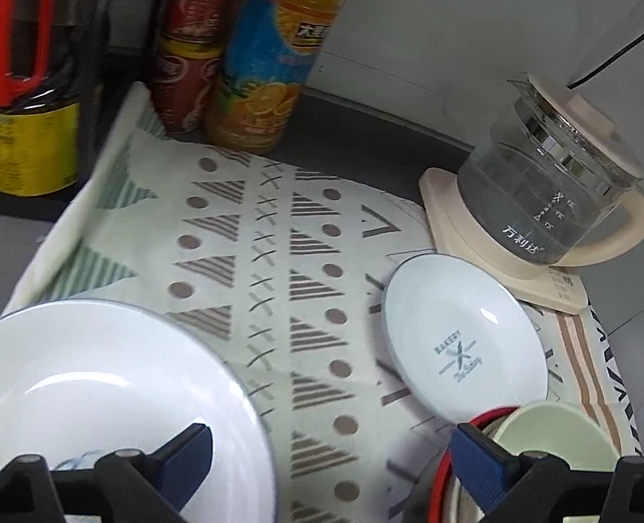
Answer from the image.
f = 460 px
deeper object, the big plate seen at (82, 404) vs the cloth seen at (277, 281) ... The cloth.
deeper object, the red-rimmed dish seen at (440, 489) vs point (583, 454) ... Point (583, 454).
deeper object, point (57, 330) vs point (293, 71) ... Point (293, 71).
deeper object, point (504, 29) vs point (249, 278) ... Point (504, 29).
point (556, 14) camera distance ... 40.4 centimeters.
